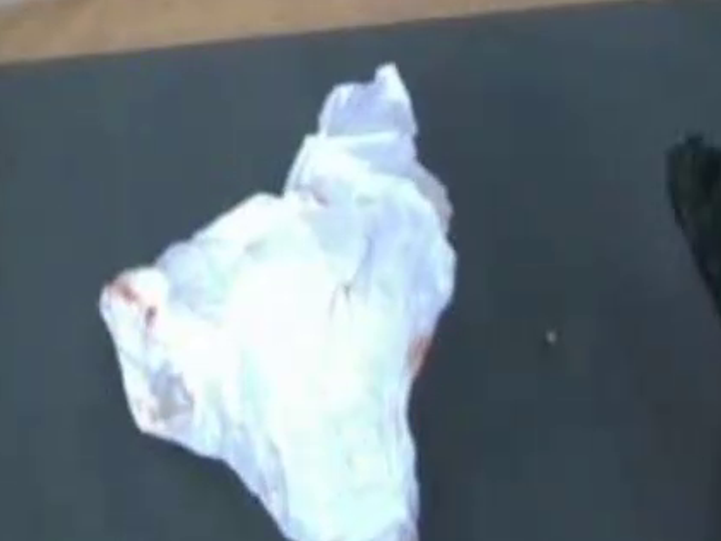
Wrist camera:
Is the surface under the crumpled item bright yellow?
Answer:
No, the surface under the crumpled item is dark grey.
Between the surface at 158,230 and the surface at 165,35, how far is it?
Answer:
~60mm
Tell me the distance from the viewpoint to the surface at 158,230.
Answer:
~212mm
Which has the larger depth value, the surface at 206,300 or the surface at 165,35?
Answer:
the surface at 165,35
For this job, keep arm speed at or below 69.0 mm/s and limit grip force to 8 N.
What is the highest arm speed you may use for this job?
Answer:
The highest arm speed allowed is 69.0 mm/s.
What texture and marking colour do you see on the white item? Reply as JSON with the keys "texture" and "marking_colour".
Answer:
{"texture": "crumpled", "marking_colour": "reddish"}
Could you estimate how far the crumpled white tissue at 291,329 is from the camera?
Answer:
~165mm
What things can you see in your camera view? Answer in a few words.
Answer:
Crumpled white item, dark surface, tan strip, black object at right edge
